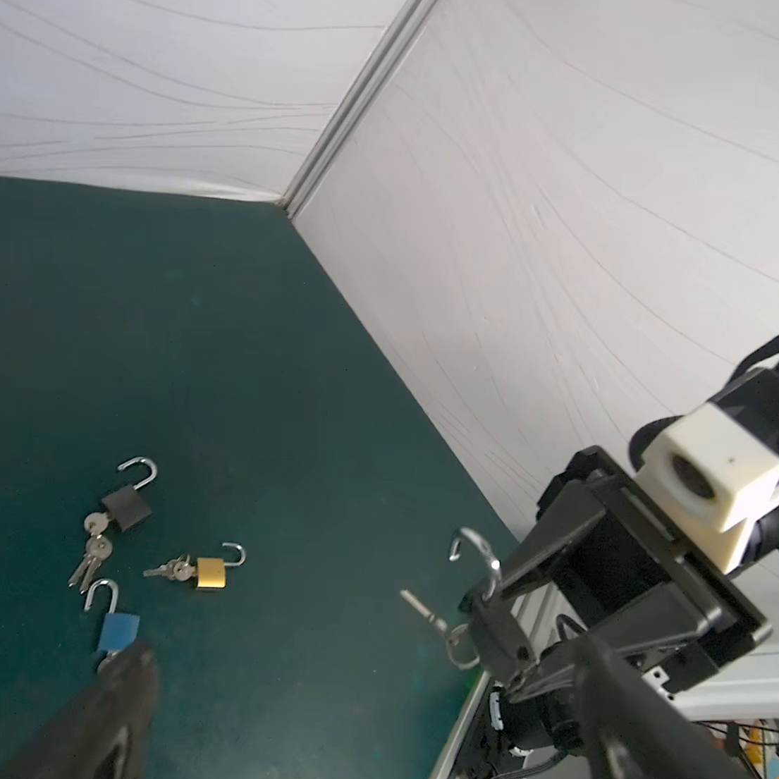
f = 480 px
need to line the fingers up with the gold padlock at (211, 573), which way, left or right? Left.
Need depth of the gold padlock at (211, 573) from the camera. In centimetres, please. 41.3 centimeters.
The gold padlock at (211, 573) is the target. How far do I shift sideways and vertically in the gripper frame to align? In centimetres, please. 12.8 centimeters left and 22.5 centimeters down.
